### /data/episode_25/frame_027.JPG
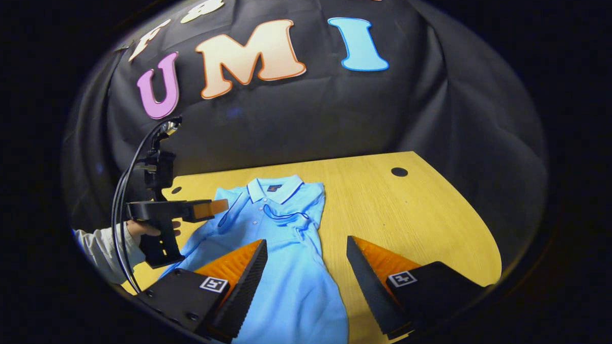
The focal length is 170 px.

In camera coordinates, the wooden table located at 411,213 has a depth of 29 cm.
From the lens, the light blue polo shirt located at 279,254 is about 26 cm away.
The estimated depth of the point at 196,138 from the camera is 50 cm.
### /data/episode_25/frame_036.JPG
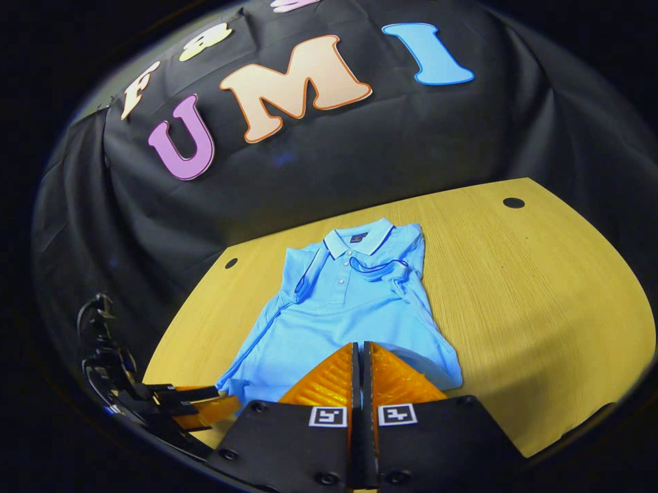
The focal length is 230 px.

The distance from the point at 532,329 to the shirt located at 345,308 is 28 cm.
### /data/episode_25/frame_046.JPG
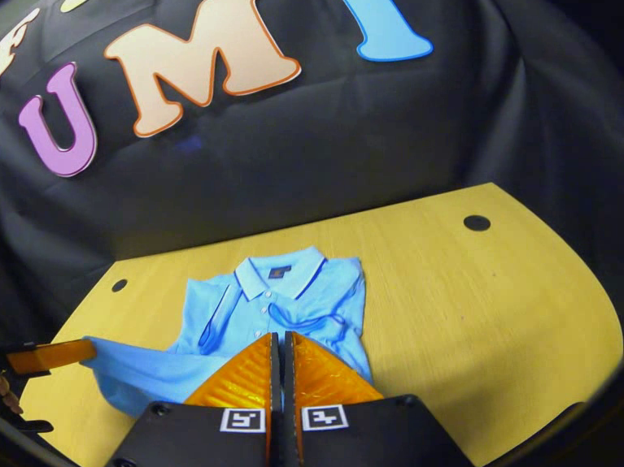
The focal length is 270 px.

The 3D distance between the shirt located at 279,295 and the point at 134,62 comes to 58 cm.
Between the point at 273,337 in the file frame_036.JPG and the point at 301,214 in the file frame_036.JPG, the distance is 43 cm.
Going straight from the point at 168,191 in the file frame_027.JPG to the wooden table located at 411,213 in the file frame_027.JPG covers 85 cm.
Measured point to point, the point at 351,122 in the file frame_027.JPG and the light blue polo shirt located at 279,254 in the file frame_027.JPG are 48 cm apart.
